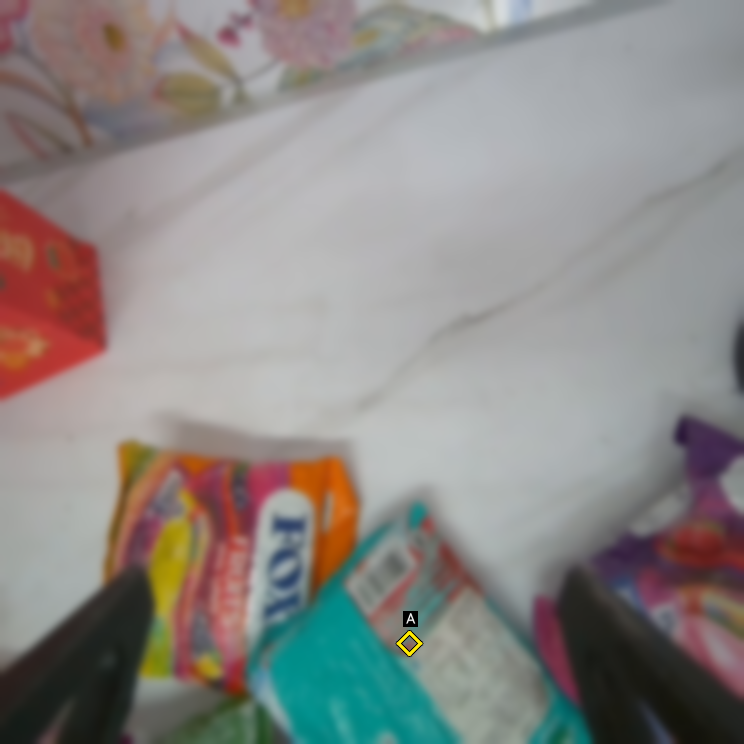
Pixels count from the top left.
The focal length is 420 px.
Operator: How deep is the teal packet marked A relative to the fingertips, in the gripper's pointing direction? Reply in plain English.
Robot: Along the tool axis, the teal packet marked A sits beyond the tool tip by 6.2 cm.
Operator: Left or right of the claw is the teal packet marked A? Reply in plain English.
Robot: To reach the teal packet marked A, the hand has to go right.
